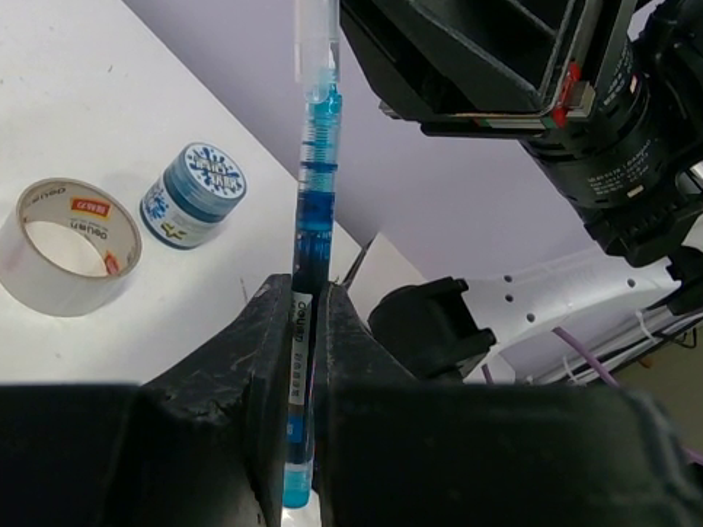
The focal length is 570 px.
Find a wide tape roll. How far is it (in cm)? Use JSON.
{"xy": [56, 291], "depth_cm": 35.8}
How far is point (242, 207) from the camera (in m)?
0.595
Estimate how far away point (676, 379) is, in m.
2.702
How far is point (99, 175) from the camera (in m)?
0.483
